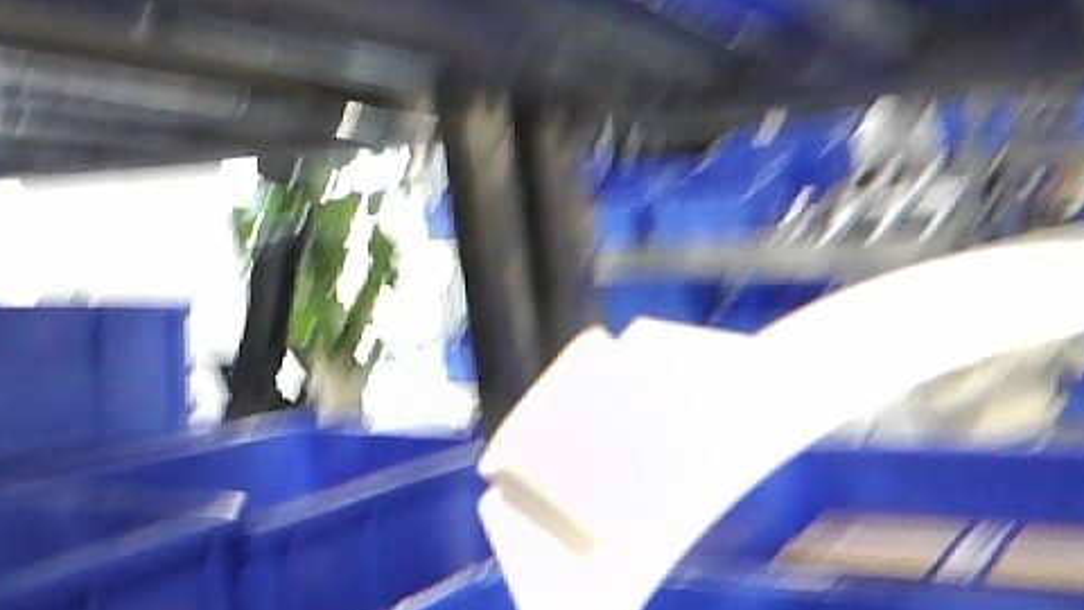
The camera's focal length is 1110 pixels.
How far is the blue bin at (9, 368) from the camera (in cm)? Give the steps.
True size: about 16.2 cm
Opposite edges: (9, 308), (9, 455)
Size in the image = 455 - 308 = 147 px
Depth = focal length * true size / size in the image = 1110 * 16.2 / 147 = 122.3 cm
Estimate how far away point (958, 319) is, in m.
0.10
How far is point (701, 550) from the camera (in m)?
0.89
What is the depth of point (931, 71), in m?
0.87
